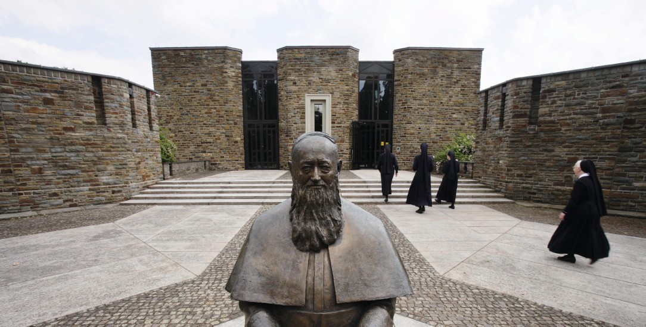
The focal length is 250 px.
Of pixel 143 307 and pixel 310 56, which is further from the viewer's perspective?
pixel 310 56

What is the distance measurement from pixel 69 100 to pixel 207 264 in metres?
7.40

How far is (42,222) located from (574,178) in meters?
14.6

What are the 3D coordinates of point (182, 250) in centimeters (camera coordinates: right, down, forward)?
(-258, 159, 462)

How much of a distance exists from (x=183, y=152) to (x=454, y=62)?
15.7m

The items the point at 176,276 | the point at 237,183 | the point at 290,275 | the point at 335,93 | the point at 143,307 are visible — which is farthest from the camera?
the point at 335,93

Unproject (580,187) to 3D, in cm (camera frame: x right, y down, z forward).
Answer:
(399, 38, 391)

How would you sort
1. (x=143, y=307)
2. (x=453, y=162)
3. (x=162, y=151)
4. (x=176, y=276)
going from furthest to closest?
(x=162, y=151) > (x=453, y=162) > (x=176, y=276) > (x=143, y=307)

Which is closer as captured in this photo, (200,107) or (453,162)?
(453,162)

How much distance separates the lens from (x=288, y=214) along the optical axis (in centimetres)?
158

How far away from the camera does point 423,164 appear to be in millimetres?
6992

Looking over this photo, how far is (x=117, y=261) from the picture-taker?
164 inches

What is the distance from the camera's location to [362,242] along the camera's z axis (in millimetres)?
1505

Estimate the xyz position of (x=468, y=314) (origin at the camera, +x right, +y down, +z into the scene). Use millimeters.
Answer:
(1668, 1733, 2895)

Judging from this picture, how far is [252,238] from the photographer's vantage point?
1.55 meters

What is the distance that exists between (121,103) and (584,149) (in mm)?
14357

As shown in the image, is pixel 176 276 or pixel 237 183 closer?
pixel 176 276

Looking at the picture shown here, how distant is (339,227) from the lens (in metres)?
1.50

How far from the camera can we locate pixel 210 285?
3.52 m

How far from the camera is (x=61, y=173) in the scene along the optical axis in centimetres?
749

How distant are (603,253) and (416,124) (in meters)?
11.0

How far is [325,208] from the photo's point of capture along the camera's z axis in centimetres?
146

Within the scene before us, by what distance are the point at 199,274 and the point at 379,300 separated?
10.8 feet
